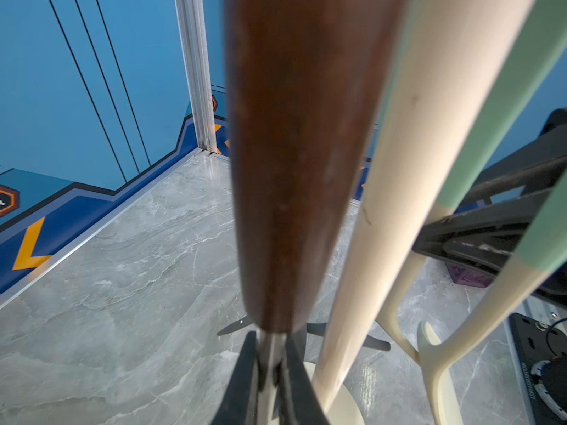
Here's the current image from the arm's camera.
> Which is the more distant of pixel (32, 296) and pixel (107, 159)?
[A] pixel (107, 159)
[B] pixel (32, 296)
A
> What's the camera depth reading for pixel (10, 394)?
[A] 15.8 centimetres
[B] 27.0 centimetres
B
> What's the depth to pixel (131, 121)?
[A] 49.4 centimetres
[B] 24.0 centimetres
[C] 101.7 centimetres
A
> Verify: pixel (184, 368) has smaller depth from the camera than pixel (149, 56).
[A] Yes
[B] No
A
